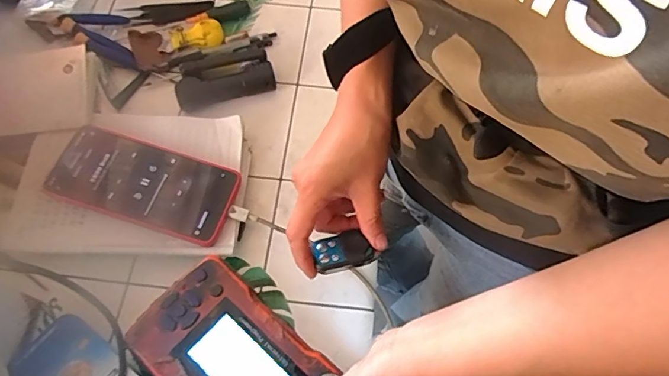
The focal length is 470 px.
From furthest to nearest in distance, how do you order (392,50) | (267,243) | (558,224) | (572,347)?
(267,243), (392,50), (558,224), (572,347)

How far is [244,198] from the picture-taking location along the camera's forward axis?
450mm

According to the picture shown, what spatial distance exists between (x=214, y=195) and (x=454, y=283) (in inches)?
10.24

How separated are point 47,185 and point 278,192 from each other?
0.20 metres

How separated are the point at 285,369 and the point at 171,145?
23.7 centimetres

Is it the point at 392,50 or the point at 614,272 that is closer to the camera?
the point at 614,272

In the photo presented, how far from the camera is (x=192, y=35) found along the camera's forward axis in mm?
533

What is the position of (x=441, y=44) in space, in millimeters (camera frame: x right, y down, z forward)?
(54, -72, 236)

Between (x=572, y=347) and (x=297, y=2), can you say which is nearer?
(x=572, y=347)

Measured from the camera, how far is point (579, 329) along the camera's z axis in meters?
0.23

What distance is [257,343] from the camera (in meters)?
0.37

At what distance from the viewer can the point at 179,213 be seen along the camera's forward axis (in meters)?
0.42

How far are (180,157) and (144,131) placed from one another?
5.0 cm

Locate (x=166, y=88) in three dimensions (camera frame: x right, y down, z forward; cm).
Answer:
(-18.3, -10.8, 51.3)

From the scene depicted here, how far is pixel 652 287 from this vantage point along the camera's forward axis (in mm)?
220

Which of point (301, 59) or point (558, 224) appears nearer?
point (558, 224)

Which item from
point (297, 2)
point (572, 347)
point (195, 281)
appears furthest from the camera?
point (297, 2)

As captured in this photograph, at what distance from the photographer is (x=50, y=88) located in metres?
0.46

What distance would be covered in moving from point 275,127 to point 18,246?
25.6cm

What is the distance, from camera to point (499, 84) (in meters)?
0.19

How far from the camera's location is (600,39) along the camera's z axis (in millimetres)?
161

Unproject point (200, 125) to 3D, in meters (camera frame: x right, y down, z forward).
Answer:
(-0.134, -0.063, 0.475)

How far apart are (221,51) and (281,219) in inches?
8.31
